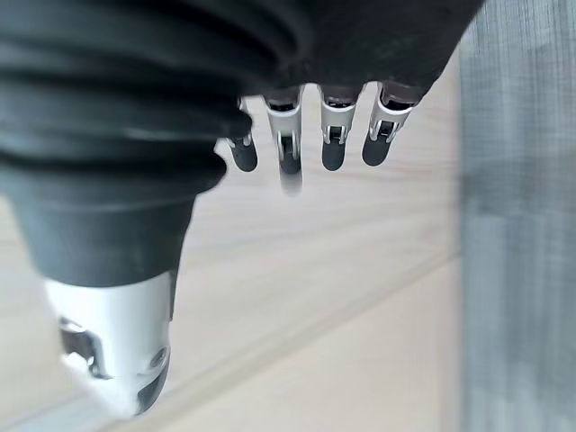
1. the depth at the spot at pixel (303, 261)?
16 inches
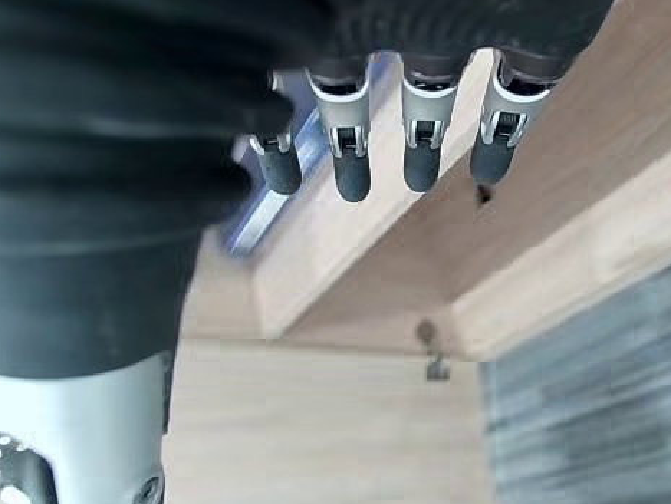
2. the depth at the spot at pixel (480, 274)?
29 inches
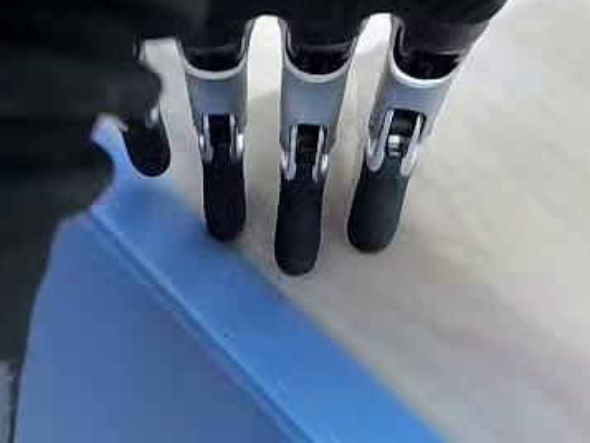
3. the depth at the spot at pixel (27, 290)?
2 inches
